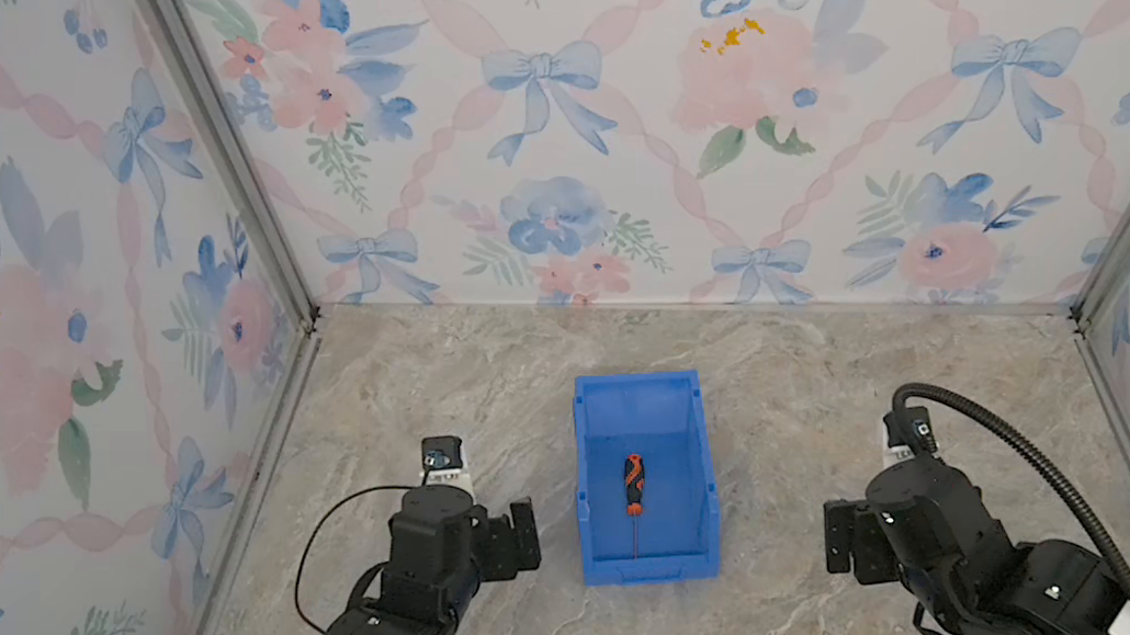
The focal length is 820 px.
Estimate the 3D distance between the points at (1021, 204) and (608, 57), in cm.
59.6
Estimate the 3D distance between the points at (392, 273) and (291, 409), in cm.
24.4
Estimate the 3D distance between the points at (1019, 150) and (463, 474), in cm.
80.8
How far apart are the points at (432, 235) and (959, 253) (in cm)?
75.7
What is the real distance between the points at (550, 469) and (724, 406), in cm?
25.1
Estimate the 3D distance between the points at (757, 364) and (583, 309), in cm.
27.9
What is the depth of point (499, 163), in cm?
107.0
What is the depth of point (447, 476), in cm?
74.2
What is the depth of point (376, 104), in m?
1.004
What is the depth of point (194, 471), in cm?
98.2
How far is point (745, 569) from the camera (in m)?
0.965
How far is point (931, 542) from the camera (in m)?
0.561
